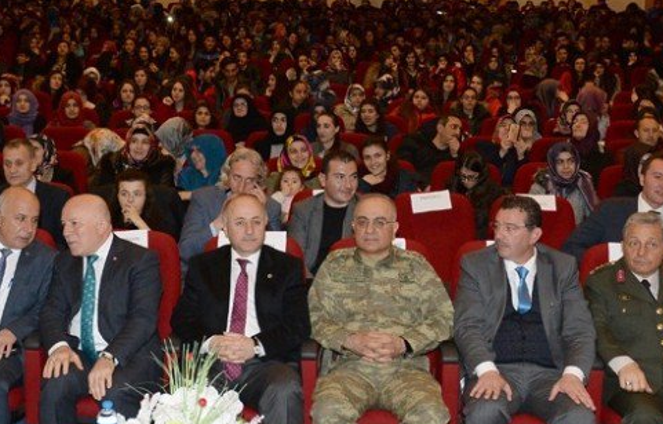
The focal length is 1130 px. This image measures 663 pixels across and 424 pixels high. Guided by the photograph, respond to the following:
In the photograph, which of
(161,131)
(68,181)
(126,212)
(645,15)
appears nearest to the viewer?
(126,212)

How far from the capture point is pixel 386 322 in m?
4.52

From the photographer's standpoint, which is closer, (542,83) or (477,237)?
(477,237)

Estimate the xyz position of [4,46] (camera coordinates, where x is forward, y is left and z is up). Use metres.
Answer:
(14.74, 4.31, 2.19)

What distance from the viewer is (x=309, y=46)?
51.9 feet

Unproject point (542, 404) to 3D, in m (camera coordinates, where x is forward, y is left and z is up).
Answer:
(4.34, -0.79, -0.72)

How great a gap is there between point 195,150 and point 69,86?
5.89m

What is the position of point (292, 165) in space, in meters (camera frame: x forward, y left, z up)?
(7.24, 0.25, 0.30)

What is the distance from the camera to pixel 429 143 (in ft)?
27.7

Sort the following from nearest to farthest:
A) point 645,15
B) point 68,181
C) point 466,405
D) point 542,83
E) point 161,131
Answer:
1. point 466,405
2. point 68,181
3. point 161,131
4. point 542,83
5. point 645,15

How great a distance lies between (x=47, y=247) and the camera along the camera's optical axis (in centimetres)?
484

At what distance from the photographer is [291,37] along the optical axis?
16.2m

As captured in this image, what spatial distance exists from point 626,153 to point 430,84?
578 cm

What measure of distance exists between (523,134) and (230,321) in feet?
12.6

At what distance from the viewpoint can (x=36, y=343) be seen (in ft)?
14.5

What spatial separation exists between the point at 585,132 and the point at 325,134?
200 centimetres

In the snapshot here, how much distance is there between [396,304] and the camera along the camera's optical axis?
14.9 feet

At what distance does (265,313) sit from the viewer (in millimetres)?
4647

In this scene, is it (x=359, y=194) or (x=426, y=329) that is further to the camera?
(x=359, y=194)

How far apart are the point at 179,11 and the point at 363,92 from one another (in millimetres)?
8473

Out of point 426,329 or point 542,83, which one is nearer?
point 426,329

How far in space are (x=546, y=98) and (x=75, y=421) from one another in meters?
8.73

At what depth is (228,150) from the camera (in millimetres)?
8169
